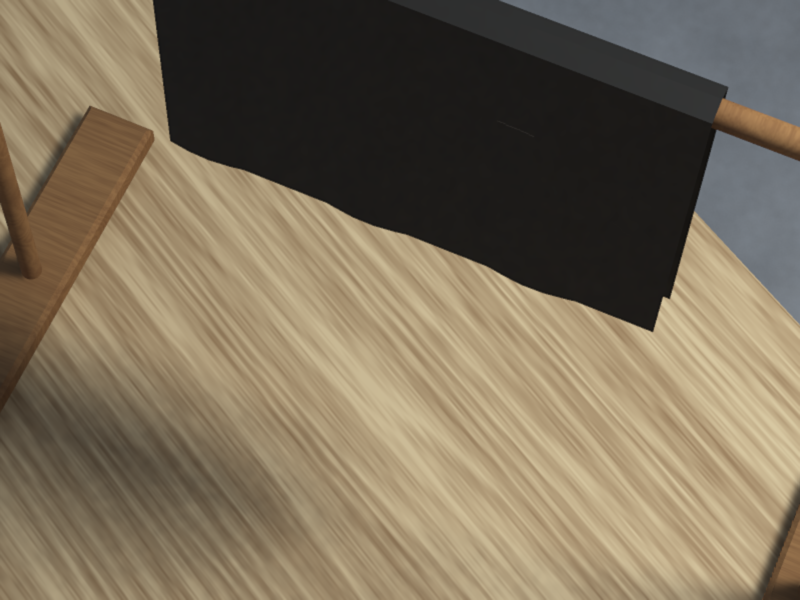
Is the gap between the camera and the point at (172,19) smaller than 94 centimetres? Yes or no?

yes

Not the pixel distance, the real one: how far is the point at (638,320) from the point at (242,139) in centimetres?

approx. 13.8 centimetres

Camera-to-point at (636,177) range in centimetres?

approx. 63.4 centimetres

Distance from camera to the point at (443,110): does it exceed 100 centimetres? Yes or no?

no

